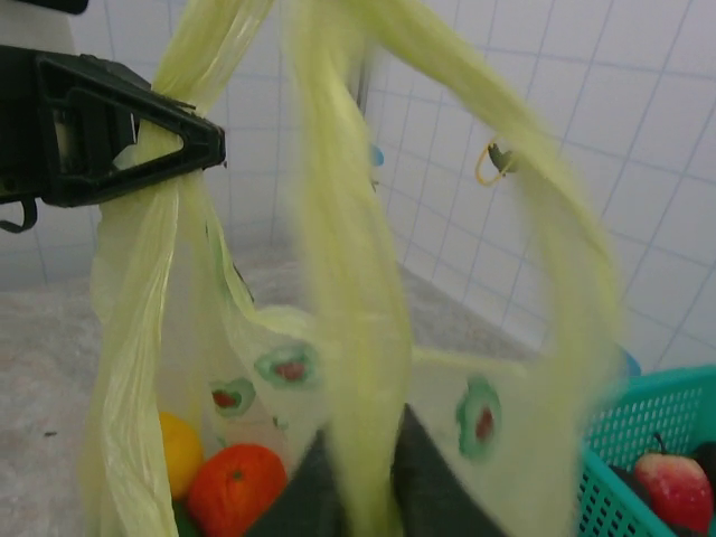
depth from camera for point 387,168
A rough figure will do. About 83 centimeters.
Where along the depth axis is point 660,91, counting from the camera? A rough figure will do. Somewhere near 47 centimeters.
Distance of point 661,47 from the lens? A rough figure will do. Roughly 46 centimeters.
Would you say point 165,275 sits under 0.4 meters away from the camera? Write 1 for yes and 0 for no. 1
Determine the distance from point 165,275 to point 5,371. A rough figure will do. I get 40 centimeters.
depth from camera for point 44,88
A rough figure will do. 18 centimeters, roughly.
